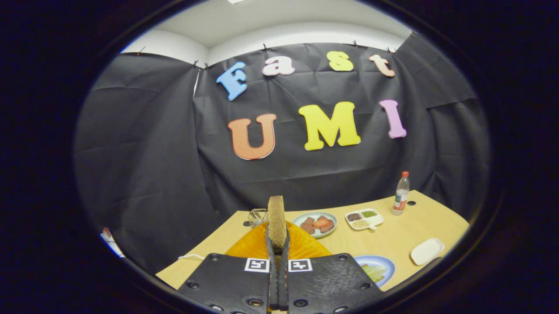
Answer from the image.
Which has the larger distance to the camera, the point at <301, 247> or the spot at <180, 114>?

the spot at <180, 114>

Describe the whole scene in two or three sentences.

A black gripper with two printed markers reaches over a light wooden table that holds plates of food, a divided white dish and a plastic bottle with a red cap. Behind the table hangs a black cloth backdrop decorated with large colourful letters. The view is circular, with black around the edges.

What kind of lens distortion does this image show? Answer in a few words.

Strong fisheye distortion

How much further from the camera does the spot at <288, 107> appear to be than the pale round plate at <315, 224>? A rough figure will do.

12 inches

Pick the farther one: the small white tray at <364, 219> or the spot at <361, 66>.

the spot at <361, 66>

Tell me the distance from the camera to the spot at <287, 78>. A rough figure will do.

32 inches

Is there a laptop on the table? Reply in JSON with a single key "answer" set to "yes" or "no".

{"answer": "no"}

